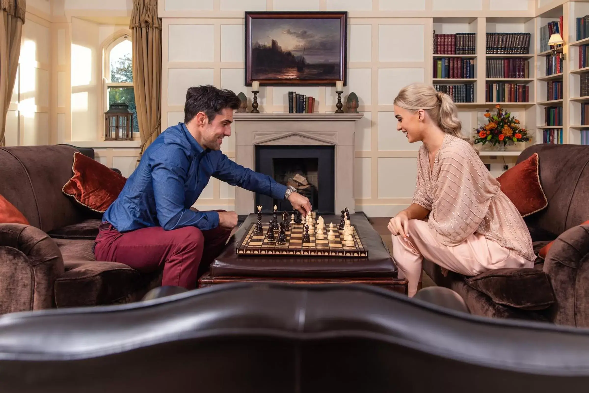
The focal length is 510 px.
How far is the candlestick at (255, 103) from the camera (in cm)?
598.4
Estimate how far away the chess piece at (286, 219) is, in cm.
299.4
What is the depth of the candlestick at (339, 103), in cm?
602.3
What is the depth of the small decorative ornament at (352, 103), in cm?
601.2
